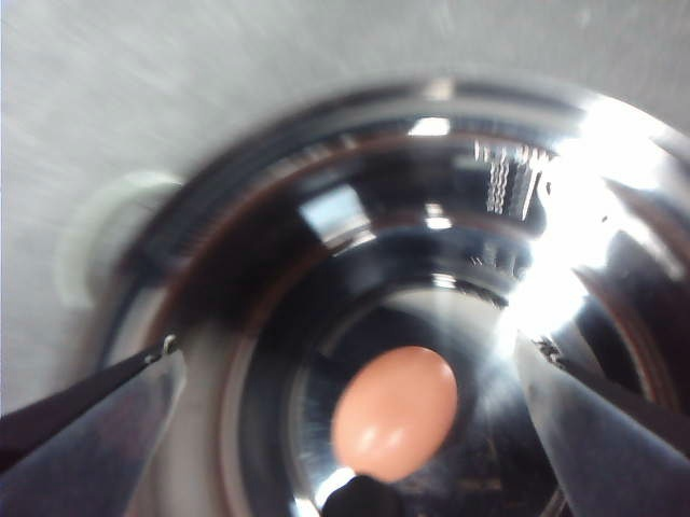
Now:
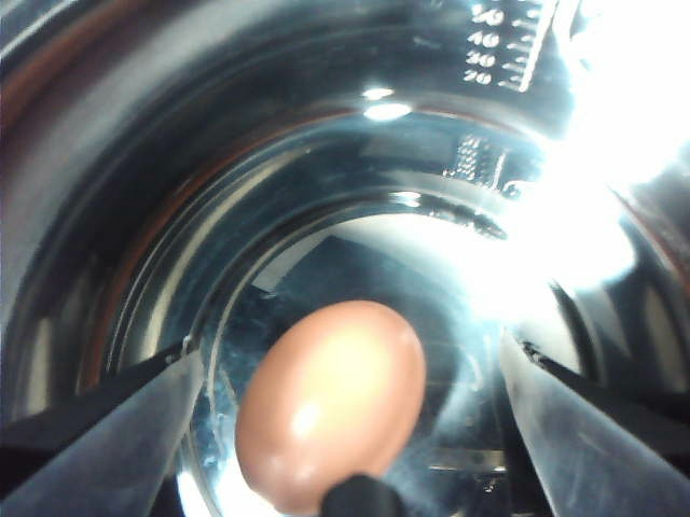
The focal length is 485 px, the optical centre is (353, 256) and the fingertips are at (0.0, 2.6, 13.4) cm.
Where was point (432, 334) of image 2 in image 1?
[461, 372]
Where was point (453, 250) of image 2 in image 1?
[477, 317]
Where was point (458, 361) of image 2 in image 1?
[480, 392]
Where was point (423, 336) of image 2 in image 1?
[455, 372]
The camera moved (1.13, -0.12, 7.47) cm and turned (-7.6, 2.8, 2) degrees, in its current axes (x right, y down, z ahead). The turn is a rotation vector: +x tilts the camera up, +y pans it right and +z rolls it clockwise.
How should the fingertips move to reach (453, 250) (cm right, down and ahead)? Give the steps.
Match in image 1: (477, 317)
Lens distortion: small
Without the rotation = (477, 317) rotated by (7.6, -2.8, -2) degrees = (452, 248)
Disparity in y = 248 - 250 = -2 px, too small to triangulate
Depth by eye ≈ 17.6 cm
Right of the camera = (x - centre x) * depth / focal length = (453 - 353) * 17.6 / 485 = 3.6 cm
Down from the camera = (y - centre y) * depth / focal length = (250 - 256) * 17.6 / 485 = -0.2 cm
From the fingertips = (right, down, depth) - fingertips = (3.6, -0.2, 17.6) - (0.0, 2.6, 13.4) = (3.6, -2.8, 4.2) cm
Between the fingers? no
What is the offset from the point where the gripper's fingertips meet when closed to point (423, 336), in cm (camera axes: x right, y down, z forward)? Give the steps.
Match in image 1: (455, 372)
Lens distortion: small, but the parallax is too slight for a reliable depth
Depth by eye ≈ 17.4 cm
Right of the camera = (x - centre x) * depth / focal length = (423 - 353) * 17.4 / 485 = 2.5 cm
Down from the camera = (y - centre y) * depth / focal length = (336 - 256) * 17.4 / 485 = 2.9 cm
From the fingertips = (right, down, depth) - fingertips = (2.5, 2.9, 17.4) - (0.0, 2.6, 13.4) = (2.5, 0.3, 4.0) cm
Between the fingers? no
